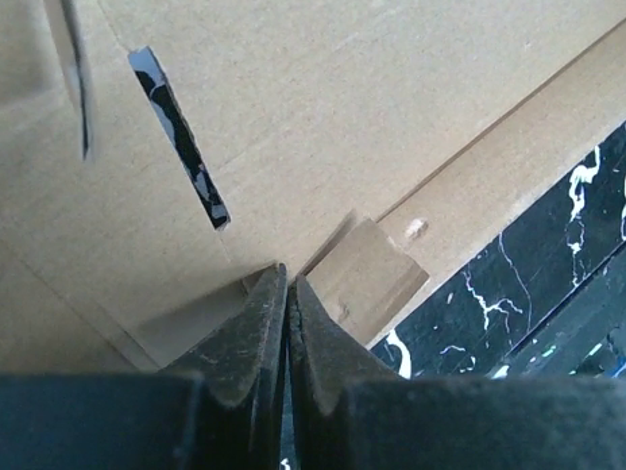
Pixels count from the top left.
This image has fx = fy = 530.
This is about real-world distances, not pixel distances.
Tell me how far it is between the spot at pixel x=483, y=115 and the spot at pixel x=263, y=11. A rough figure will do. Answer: 98 mm.
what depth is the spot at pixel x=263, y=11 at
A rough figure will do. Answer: 115 mm.
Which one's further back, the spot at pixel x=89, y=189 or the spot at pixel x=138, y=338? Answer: The spot at pixel x=138, y=338.
